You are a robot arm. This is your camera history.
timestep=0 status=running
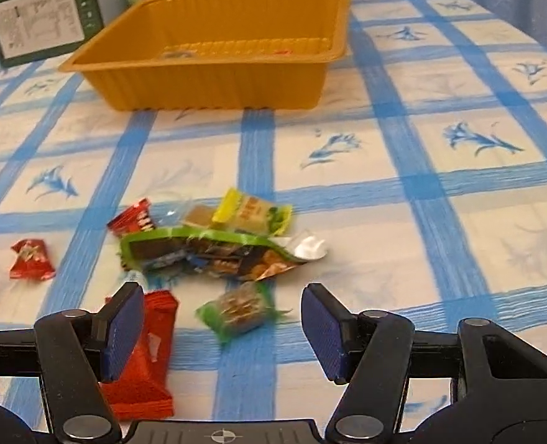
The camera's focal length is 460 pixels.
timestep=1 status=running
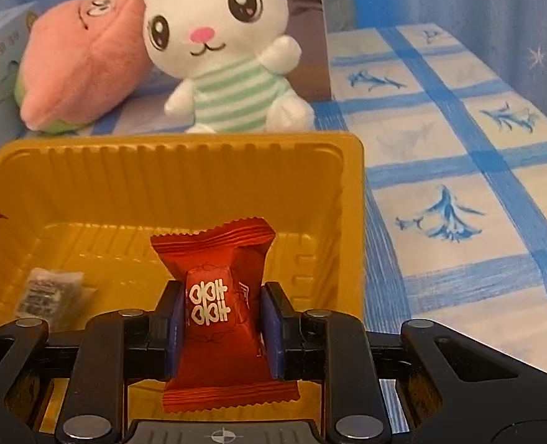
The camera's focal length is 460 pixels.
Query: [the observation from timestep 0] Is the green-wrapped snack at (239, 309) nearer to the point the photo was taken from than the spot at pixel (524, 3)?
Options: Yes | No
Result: Yes
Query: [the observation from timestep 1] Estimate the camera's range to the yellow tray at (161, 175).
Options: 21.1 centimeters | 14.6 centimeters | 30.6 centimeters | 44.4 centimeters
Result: 30.6 centimeters
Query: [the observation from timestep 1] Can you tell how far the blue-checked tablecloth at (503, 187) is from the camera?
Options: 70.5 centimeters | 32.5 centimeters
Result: 32.5 centimeters
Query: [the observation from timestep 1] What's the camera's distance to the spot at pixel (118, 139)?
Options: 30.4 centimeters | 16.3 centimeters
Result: 30.4 centimeters
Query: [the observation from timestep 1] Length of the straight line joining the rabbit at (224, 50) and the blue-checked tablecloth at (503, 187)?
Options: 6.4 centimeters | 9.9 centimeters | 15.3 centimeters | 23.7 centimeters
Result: 23.7 centimeters
